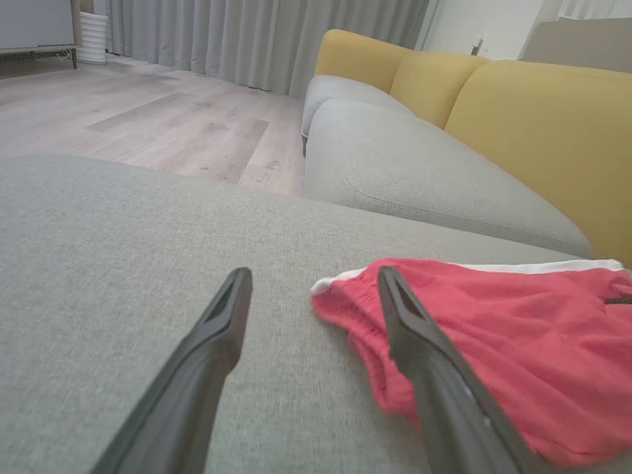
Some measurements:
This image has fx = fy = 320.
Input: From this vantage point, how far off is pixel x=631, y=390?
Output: 6.7 in
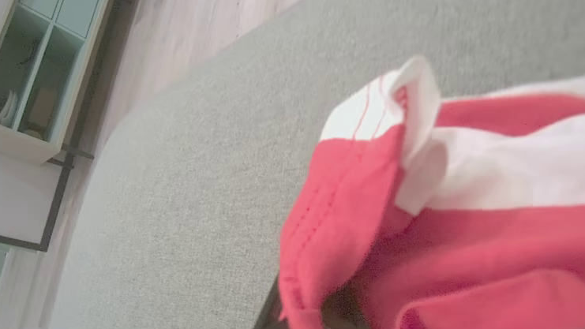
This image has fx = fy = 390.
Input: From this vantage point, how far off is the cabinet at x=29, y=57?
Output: 74.4 in
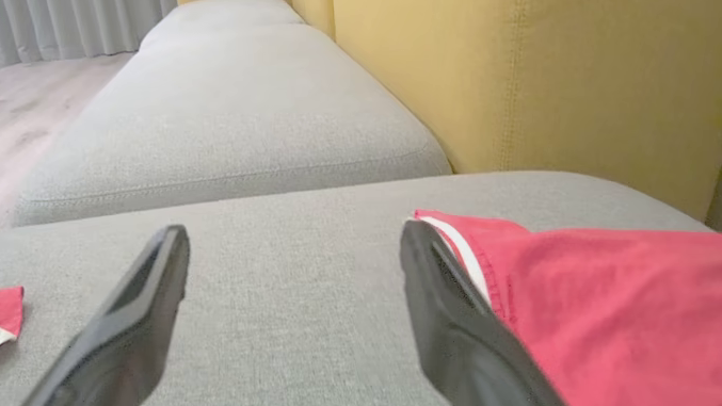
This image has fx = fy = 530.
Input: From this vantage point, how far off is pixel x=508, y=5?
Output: 23.1 in
